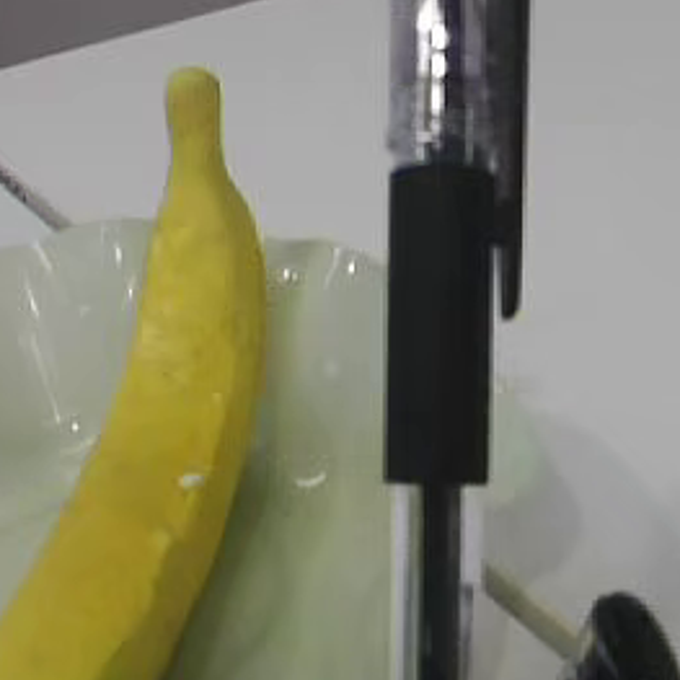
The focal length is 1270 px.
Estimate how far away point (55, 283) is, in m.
0.398
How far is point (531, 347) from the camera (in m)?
0.443
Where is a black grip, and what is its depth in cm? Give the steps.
Pixel: (440, 283)
Edges: (436, 485), (443, 164)
Size in the image = sqrt((443 - 436)^2 + (485 - 164)^2) = 321 px
True size: about 2.6 cm
Distance = focal length * true size / size in the image = 1270 * 2.6 / 321 = 10.3 cm
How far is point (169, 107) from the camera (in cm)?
36.0
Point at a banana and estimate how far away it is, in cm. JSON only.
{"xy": [84, 639], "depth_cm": 28.1}
